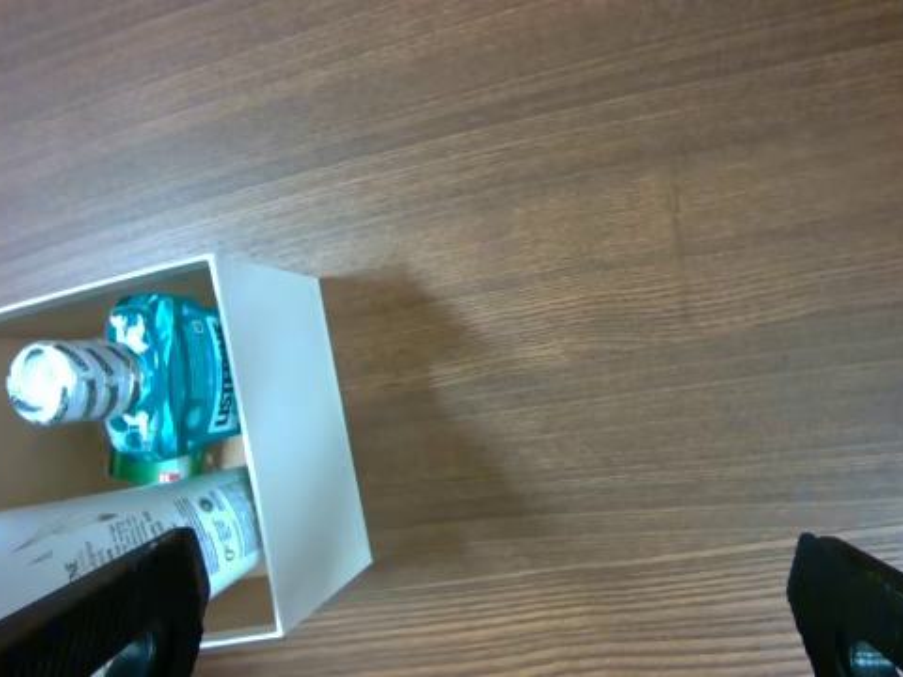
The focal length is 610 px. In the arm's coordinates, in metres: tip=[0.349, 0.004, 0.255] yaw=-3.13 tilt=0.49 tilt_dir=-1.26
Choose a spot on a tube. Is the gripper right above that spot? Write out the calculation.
Tube: at (2, 555)
Spot straight below the gripper: (587, 412)
Offset right in the image: about -0.188 m
Offset up in the image: about -0.036 m
Image right, in the arm's axes = (cos(yaw), sin(yaw)) = (cos(-3.13), sin(-3.13)) = (-1.000, -0.012)
Image up, in the arm's axes = (-sin(yaw), cos(yaw)) = (0.012, -1.000)
Move = offset right * image right + offset up * image up = -0.188 * (-1.000, -0.012) + (-0.036) * (0.012, -1.000) = (0.188, 0.038) m
Goal = tip + move = (0.349, 0.004) + (0.188, 0.038) = (0.537, 0.042) m
Length of the move = sqrt(0.188^2 + 0.038^2) = 0.192 m
Lined up (within 0.02 m)? 0.192 >= 0.02, so no
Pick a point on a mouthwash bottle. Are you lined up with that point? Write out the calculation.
Mouthwash bottle: at (145, 378)
Spot straight below the gripper: (587, 412)
Offset right in the image: about -0.179 m
Offset up in the image: about 0.022 m
Image right, in the arm's axes = (cos(yaw), sin(yaw)) = (cos(-3.13), sin(-3.13)) = (-1.000, -0.012)
Image up, in the arm's axes = (-sin(yaw), cos(yaw)) = (0.012, -1.000)
Move = offset right * image right + offset up * image up = -0.179 * (-1.000, -0.012) + 0.022 * (0.012, -1.000) = (0.179, -0.020) m
Goal = tip + move = (0.349, 0.004) + (0.179, -0.020) = (0.528, -0.016) m
Length of the move = sqrt(0.179^2 + (-0.020)^2) = 0.180 m
Lined up (within 0.02 m)? 0.180 >= 0.02, so no
